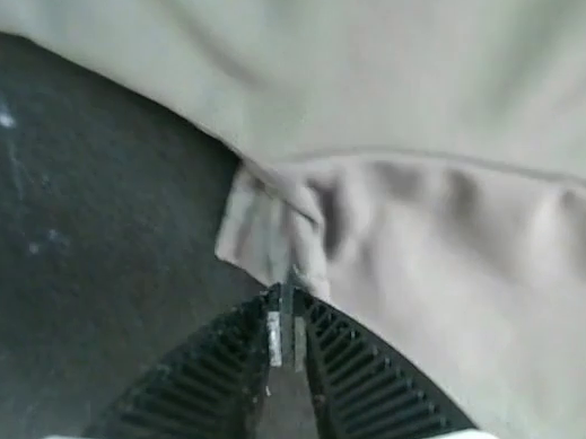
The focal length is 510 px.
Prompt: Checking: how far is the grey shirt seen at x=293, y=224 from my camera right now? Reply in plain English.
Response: In this image, the depth of the grey shirt seen at x=293, y=224 is roughly 6 inches.

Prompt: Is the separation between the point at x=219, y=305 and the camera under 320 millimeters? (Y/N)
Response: Y

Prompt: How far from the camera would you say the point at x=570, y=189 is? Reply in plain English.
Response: Looking through the camera, the point at x=570, y=189 is about 6 inches away.

